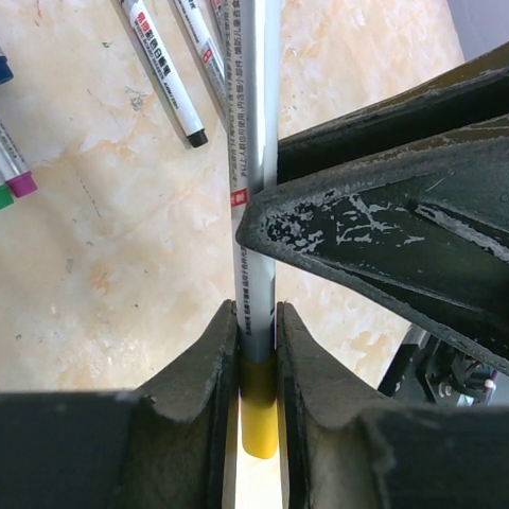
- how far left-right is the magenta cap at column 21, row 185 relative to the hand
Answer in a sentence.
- It's 9.2 cm to the left.
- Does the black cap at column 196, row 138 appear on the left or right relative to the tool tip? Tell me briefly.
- Should be left.
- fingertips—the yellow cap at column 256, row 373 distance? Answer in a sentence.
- It measures 3.3 cm.
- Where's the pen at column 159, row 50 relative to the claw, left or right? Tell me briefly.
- left
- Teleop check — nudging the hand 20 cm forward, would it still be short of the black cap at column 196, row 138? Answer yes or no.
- No
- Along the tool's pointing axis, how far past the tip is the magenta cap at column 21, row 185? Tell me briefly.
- Roughly 5.2 cm ahead of the tips.
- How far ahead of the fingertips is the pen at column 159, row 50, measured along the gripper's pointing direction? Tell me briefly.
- Looks like 13.8 cm.
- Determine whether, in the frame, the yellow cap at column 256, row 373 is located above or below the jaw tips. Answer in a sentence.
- In the frame, the yellow cap at column 256, row 373 is below the jaw tips.
